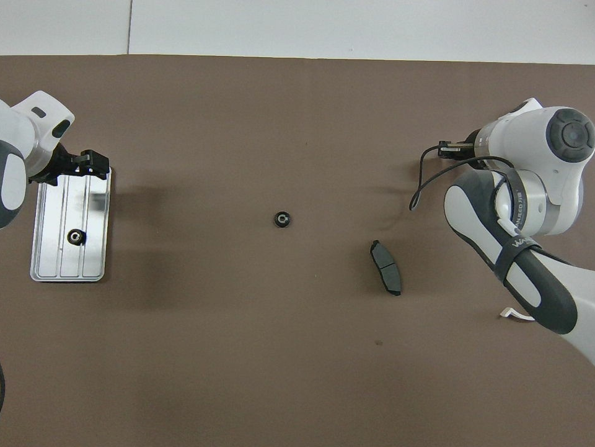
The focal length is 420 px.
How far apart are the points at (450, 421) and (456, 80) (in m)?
0.706
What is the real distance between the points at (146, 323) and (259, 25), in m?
0.683
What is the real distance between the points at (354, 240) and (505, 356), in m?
0.378
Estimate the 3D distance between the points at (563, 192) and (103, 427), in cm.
88.3
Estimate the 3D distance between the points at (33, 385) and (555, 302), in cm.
90.2
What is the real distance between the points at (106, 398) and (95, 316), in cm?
15.9
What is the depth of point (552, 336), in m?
0.854
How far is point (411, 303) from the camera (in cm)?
85.7
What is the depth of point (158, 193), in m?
0.886
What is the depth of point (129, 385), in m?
0.827
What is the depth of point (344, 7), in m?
0.957
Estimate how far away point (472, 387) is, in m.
0.844
